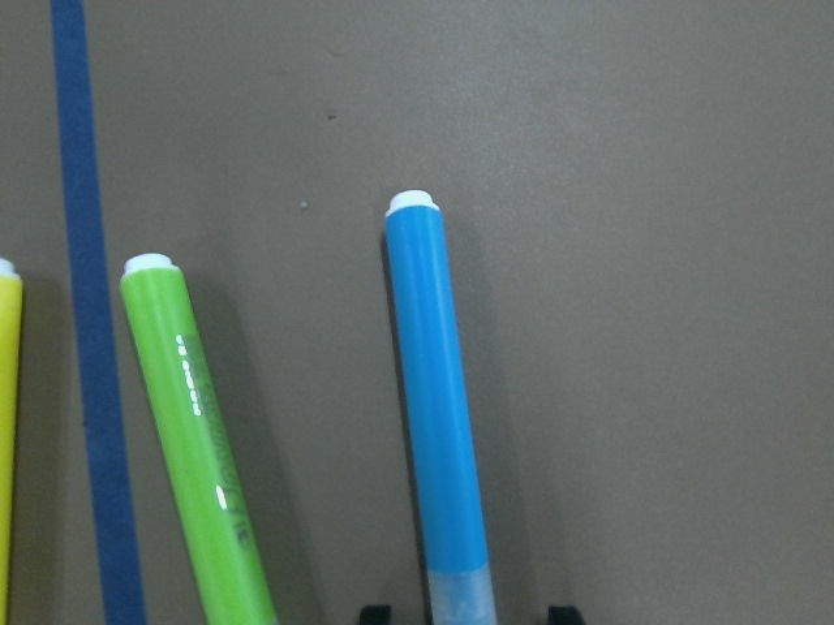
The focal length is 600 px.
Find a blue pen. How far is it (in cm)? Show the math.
Pixel: (426, 328)
Opposite edges: (408, 412), (466, 405)
Size in the image = sqrt((466 - 408)^2 + (412 - 405)^2) = 58 px
True size ≈ 1.4 cm
Distance = focal length * true size / size in the image = 600 * 1.4 / 58 = 14.5 cm
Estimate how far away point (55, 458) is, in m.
0.157
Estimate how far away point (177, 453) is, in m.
0.145
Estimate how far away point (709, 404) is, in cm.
16.5
